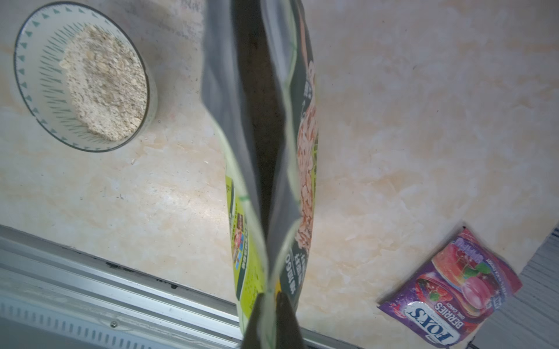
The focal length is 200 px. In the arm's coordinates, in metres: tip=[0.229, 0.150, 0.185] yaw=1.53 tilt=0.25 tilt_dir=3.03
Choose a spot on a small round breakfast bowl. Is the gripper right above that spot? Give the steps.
Small round breakfast bowl: pixel (57, 21)
Going straight down, the gripper lands at: (276, 194)
Gap right in the picture ≈ -0.192 m
Gap up in the picture ≈ 0.161 m
Picture right, in the arm's axes = (cos(yaw), sin(yaw)) = (cos(1.53), sin(1.53)) = (0.041, 0.999)
Picture up, in the arm's axes = (-sin(yaw), cos(yaw)) = (-0.999, 0.041)
Move = gap right * picture right + gap up * picture up = -0.192 * (0.041, 0.999) + 0.161 * (-0.999, 0.041) = (-0.169, -0.185) m
Goal = tip + move = (0.229, 0.150) + (-0.169, -0.185) = (0.060, -0.035) m
Distance to move = sqrt((-0.169)^2 + (-0.185)^2) = 0.251 m
Lined up (within 0.02 m)? 0.251 >= 0.02, so no
